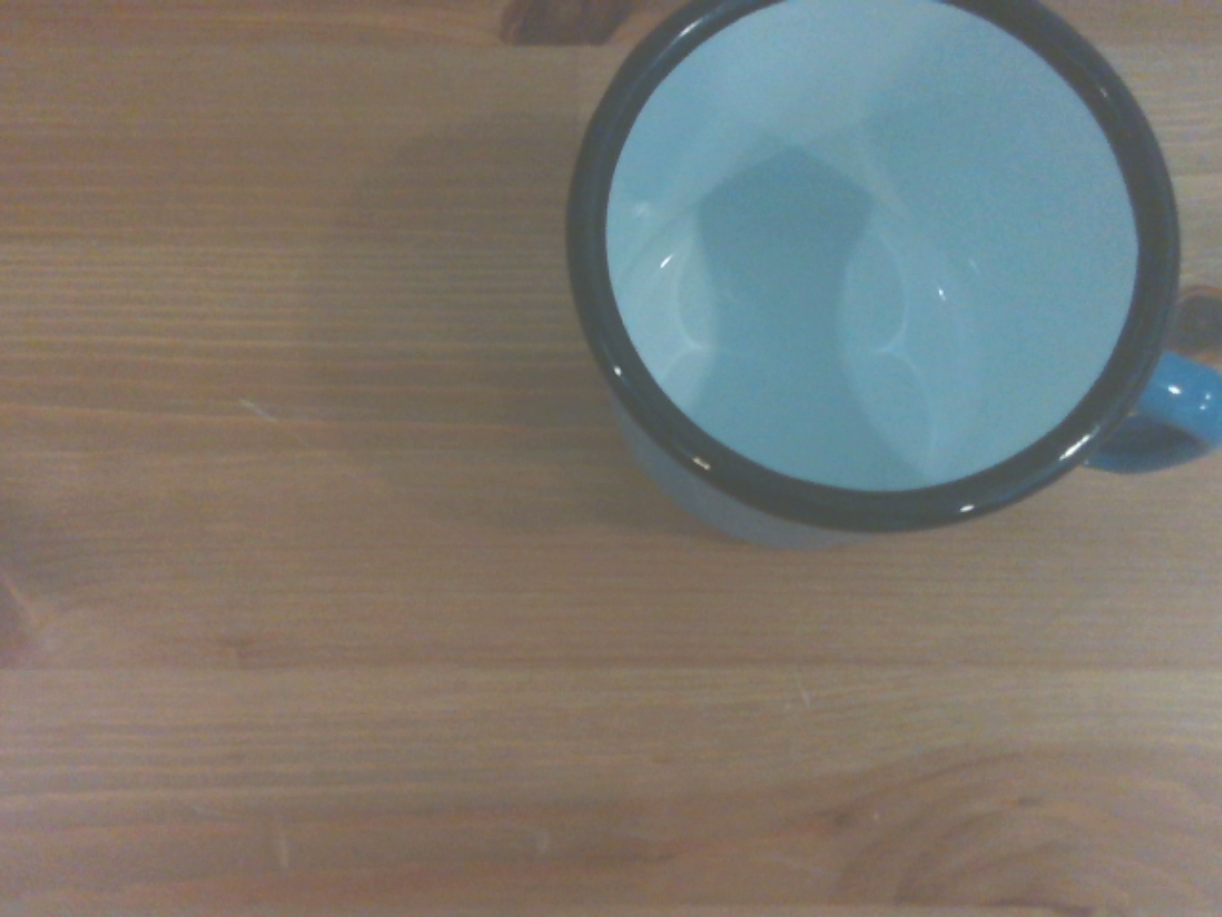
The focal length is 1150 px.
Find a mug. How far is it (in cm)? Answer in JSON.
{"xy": [879, 251], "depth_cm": 24.0}
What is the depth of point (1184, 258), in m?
0.25
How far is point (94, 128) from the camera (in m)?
0.26
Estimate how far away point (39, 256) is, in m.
0.25
